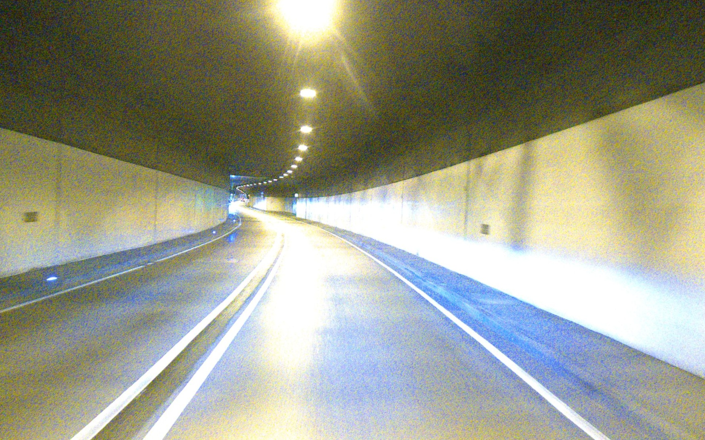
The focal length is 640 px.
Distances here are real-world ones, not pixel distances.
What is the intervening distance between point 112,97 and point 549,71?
1296 centimetres

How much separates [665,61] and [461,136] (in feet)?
32.0

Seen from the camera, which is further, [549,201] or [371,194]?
[371,194]

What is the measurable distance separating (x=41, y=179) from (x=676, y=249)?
12.4m

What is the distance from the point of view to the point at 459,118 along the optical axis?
16.8 meters

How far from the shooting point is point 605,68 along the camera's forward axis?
8.25 metres

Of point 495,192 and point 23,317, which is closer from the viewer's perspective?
point 23,317

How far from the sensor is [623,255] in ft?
24.9

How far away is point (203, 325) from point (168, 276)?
21.5ft

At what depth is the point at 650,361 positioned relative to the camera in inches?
254

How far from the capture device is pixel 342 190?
169ft

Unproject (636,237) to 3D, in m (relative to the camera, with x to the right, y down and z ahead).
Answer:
(3.23, 0.19, 7.29)

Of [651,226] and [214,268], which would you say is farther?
[214,268]

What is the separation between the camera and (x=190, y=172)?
3188cm

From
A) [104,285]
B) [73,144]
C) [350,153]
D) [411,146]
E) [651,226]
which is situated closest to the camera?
[651,226]

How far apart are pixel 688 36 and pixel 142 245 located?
1956cm

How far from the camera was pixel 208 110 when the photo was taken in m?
22.6

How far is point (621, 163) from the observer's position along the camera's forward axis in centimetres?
775

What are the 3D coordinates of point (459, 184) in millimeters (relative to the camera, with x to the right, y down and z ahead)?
(2745, -876, 16356)

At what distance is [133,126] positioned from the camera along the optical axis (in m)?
20.7

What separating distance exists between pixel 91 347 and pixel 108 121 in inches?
488

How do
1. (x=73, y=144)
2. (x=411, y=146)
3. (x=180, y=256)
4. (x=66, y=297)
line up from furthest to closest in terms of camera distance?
(x=411, y=146) > (x=180, y=256) > (x=73, y=144) > (x=66, y=297)

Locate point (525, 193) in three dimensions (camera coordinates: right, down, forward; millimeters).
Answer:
(3038, -448, 11259)
